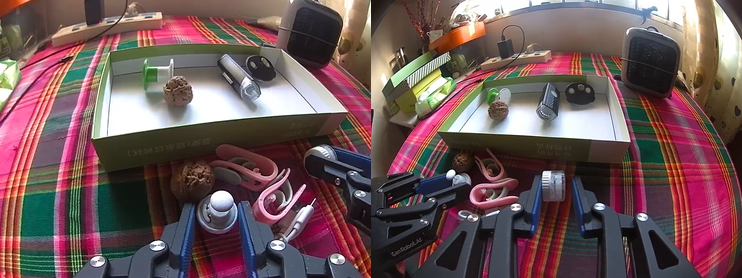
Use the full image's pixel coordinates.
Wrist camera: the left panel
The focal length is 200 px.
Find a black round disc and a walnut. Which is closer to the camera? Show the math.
Black round disc: at (260, 68), depth ≈ 23.9 cm
Walnut: at (177, 95), depth ≈ 16.7 cm
Depths: 16.7 < 23.9
Closer to the camera: walnut
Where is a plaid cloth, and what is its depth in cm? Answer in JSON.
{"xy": [54, 195], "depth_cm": 11.3}
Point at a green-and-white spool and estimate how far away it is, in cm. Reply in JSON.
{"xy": [157, 74], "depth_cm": 18.2}
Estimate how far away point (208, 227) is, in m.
0.111
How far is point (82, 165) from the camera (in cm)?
13.3
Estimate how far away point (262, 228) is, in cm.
9.3
